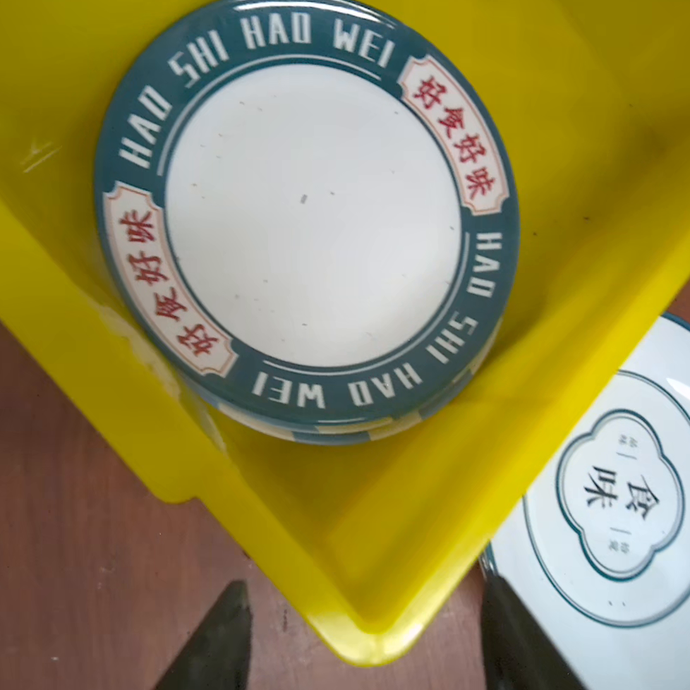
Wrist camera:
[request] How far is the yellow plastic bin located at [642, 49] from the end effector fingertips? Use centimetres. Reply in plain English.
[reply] From the fingertips, the distance to the yellow plastic bin located at [642, 49] comes to 36.5 cm.
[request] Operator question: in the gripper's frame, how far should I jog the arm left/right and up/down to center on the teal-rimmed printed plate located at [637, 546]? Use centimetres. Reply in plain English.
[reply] To line the gripper up with the teal-rimmed printed plate located at [637, 546] in its own frame, it should move 15.6 cm right and 13.9 cm down.
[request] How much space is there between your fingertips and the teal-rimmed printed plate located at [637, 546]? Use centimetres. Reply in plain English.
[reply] The teal-rimmed printed plate located at [637, 546] lies roughly 24.5 cm from the fingertips.
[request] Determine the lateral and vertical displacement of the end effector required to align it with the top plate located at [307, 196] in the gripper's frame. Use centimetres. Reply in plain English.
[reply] To point right at the top plate located at [307, 196], I need to shift 2.9 cm left and 3.5 cm up.
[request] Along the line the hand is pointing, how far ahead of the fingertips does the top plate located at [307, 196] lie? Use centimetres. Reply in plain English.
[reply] Measured along the approach axis, the fingertips are short of the top plate located at [307, 196] by 18.4 cm.
